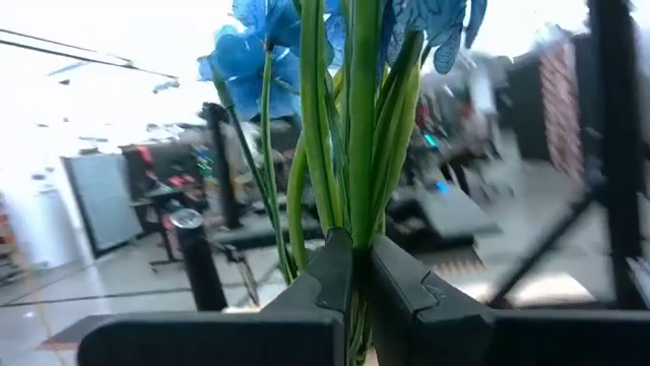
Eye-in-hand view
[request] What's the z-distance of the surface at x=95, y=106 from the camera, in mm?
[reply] 4546mm.
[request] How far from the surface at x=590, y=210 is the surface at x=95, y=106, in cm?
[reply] 557.0cm.
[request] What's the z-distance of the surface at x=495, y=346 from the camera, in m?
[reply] 0.036m.
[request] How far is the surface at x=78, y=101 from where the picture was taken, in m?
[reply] 4.438m.
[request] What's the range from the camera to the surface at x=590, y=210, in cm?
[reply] 46.6cm.
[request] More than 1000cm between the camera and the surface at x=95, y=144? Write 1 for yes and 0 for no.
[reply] 0
